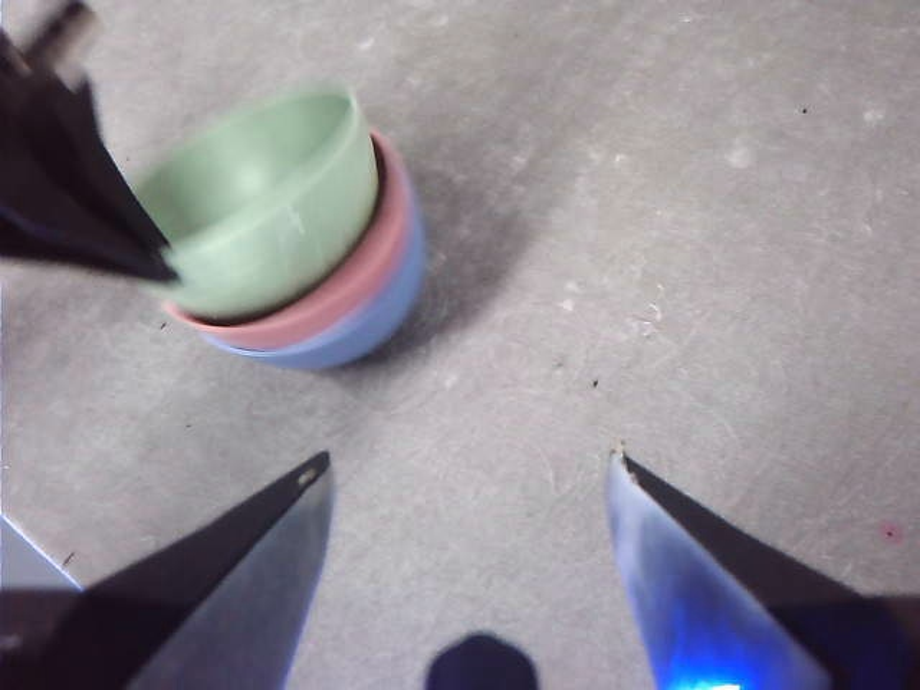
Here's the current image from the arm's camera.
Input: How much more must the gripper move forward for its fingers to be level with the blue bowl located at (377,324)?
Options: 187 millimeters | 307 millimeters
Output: 187 millimeters
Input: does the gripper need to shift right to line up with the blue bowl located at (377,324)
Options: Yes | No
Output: No
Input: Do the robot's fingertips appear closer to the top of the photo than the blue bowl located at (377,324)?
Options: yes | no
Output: no
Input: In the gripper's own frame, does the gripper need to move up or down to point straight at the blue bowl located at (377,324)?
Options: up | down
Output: down
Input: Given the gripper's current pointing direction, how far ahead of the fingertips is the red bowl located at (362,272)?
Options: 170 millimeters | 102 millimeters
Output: 170 millimeters
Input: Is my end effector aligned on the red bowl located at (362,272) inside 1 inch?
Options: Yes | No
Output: No
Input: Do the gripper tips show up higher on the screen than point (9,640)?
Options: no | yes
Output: yes
